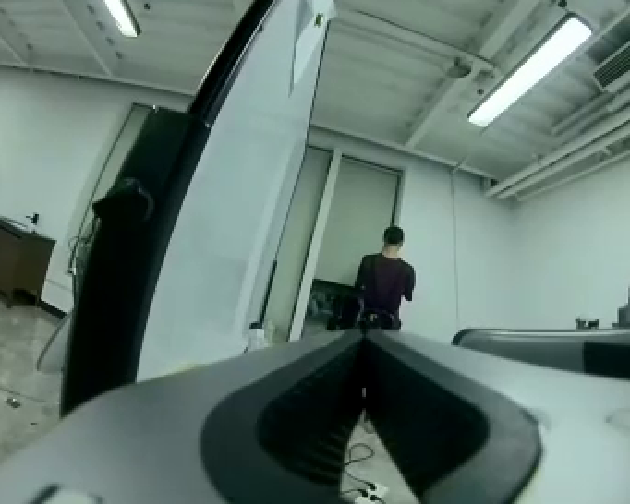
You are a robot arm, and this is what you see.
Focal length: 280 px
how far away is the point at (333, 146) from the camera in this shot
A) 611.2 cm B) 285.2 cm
B
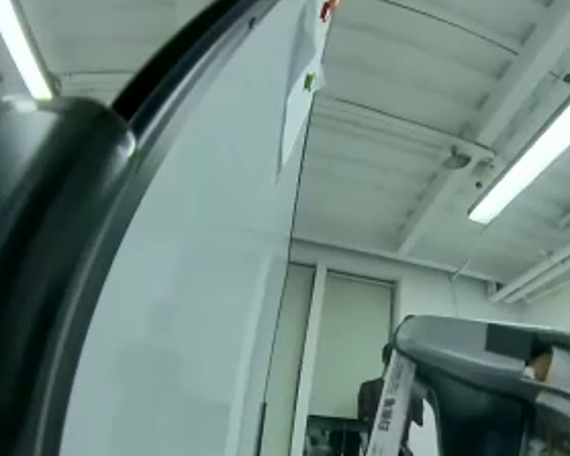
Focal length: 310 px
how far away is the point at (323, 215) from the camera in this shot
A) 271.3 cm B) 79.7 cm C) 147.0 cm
A
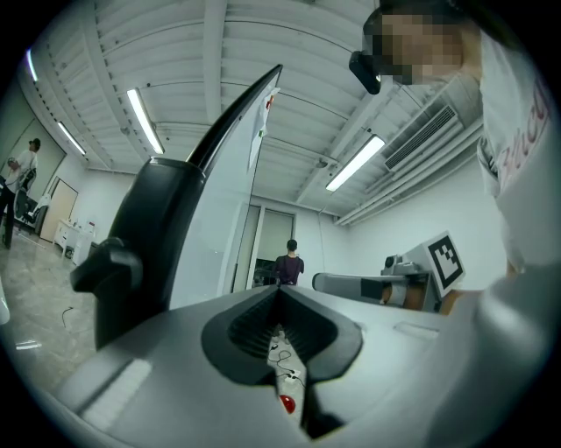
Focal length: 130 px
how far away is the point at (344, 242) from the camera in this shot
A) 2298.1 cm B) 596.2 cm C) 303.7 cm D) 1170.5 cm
C
